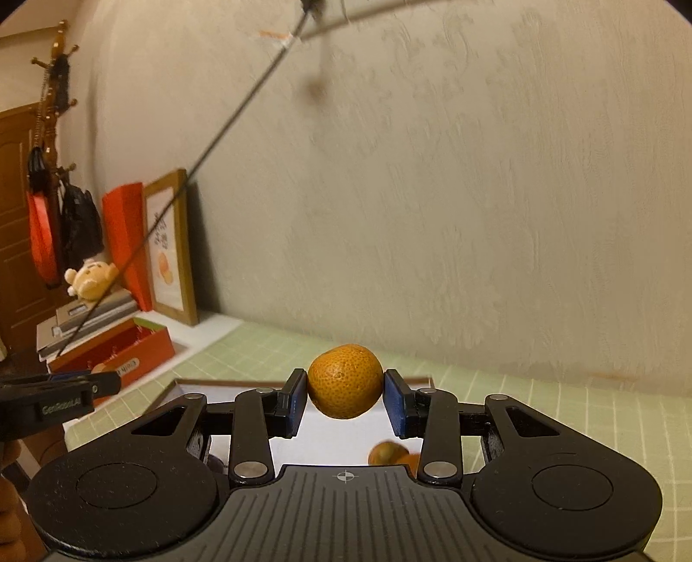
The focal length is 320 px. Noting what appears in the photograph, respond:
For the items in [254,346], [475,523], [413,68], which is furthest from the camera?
[254,346]

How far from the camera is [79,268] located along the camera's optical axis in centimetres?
96.4

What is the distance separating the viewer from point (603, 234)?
0.881ft

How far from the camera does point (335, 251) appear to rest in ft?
1.580

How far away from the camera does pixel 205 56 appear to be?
1.552 ft

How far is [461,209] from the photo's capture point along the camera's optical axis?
35.7 centimetres

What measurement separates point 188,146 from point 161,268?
30.3cm

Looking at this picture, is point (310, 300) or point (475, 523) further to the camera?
point (310, 300)

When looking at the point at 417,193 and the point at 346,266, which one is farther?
the point at 346,266

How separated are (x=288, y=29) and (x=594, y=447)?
0.570 m

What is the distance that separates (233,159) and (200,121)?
0.146 meters

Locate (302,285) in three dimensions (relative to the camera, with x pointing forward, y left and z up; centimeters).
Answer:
(54.5, 7.6, 2.0)

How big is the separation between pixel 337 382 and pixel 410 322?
0.342 m

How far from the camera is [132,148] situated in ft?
2.471

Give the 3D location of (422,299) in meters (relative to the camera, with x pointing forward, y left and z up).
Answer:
(0.430, -0.102, -0.002)

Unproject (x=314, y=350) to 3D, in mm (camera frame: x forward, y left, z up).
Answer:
(492, 50, -81)

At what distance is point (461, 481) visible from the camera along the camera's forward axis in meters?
0.055

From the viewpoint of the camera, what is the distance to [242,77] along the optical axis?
1.474 ft

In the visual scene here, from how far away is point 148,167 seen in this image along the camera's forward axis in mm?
720

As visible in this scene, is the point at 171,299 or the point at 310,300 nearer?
the point at 310,300

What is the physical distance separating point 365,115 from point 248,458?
0.416m

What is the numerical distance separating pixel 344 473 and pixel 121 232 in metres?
0.947

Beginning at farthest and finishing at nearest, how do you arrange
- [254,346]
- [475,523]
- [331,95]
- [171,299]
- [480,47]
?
[171,299] → [254,346] → [331,95] → [480,47] → [475,523]
